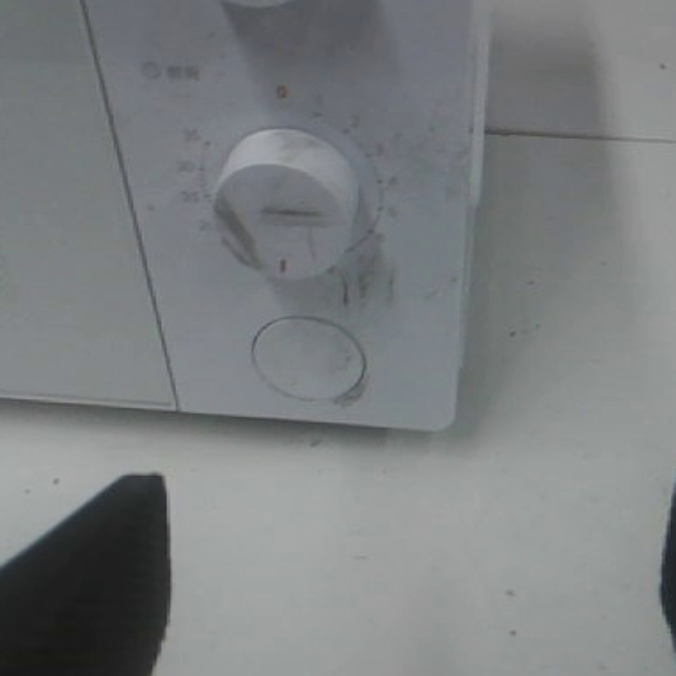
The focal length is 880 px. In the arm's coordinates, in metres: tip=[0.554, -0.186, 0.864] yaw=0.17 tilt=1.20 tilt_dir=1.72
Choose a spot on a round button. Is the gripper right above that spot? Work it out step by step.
Round button: pixel (307, 357)
Going straight down, the gripper lands: below the picture
Offset right in the picture ≈ -0.025 m
Offset up in the picture ≈ 0.126 m
Picture right, in the arm's axes = (cos(yaw), sin(yaw)) = (cos(0.17), sin(0.17)) = (0.986, 0.169)
Picture up, in the arm's axes = (-sin(yaw), cos(yaw)) = (-0.169, 0.986)
Move = offset right × picture right + offset up × picture up = -0.025 × (0.986, 0.169) + 0.126 × (-0.169, 0.986) = (-0.046, 0.120) m
Target = tip + move = (0.554, -0.186) + (-0.046, 0.120) = (0.508, -0.066) m
Length of the move = √((-0.046)² + 0.120²) = 0.129 m
Lined up (within 0.02 m)? 0.129 ≥ 0.02, so no
